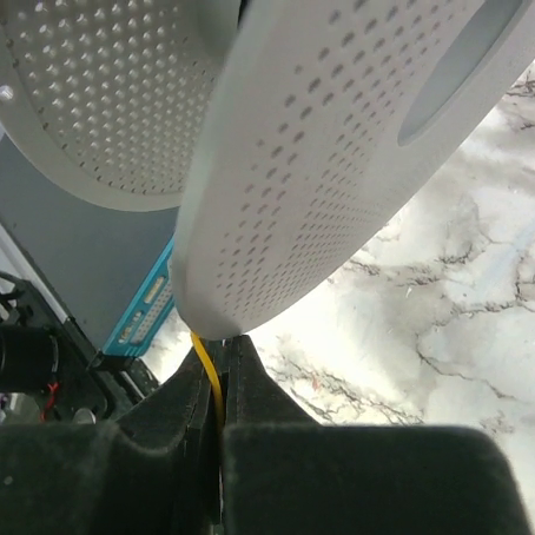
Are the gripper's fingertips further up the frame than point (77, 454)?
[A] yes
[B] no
A
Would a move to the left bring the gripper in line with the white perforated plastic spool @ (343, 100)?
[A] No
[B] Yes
A
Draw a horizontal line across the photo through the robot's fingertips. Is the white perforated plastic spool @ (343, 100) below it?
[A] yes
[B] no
B
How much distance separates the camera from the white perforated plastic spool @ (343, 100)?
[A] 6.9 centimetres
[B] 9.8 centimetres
A
